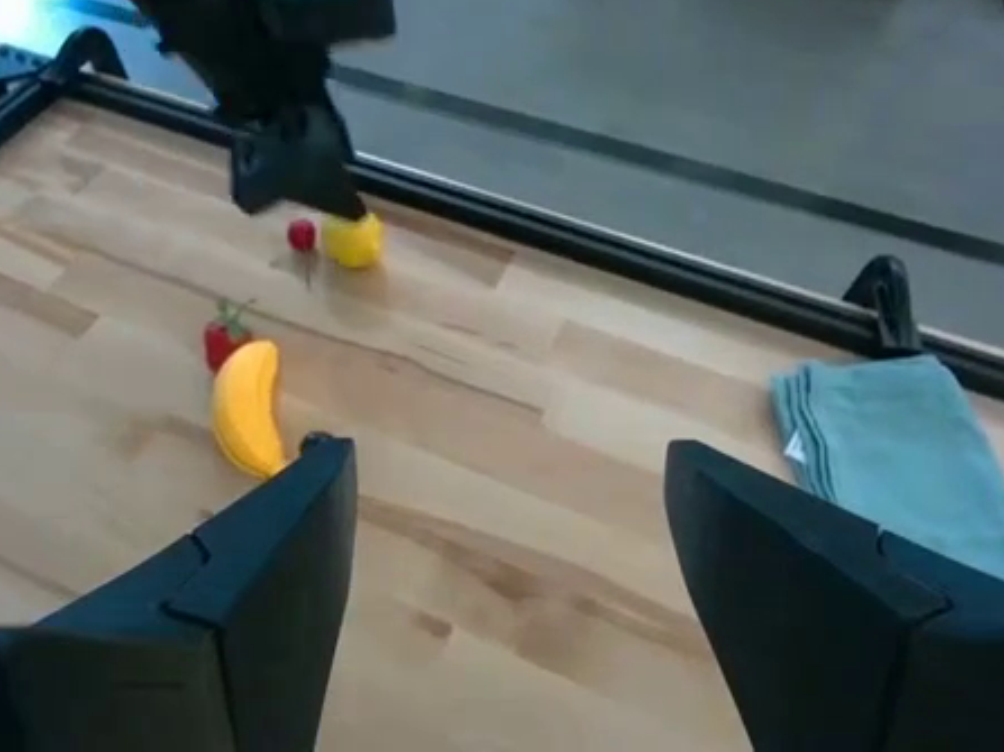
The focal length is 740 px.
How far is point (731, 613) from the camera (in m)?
0.088
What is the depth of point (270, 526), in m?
0.076
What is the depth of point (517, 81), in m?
2.099
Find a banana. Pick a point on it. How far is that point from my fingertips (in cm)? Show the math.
Where the fingertips would meet: pixel (533, 469), depth ≈ 10.9 cm
Banana: pixel (243, 407), depth ≈ 44.0 cm
Ahead = object depth - fingertip depth = 44.0 - 10.9 = 33.1 cm
Right of the fingertips ≈ -14.2 cm
Down from the fingertips ≈ 1.9 cm
Distance = sqrt(ahead^2 + right^2 + down^2) = sqrt(33.1^2 + (-14.2)^2 + 1.9^2) = 36.1 cm
